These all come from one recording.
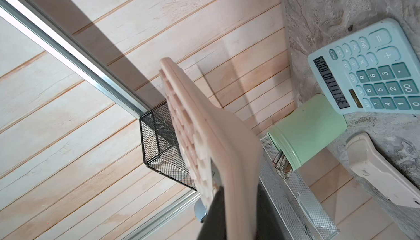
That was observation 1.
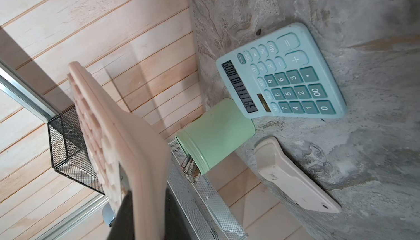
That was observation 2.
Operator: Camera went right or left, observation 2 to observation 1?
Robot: Left.
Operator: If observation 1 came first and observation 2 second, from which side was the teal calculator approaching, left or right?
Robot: Right.
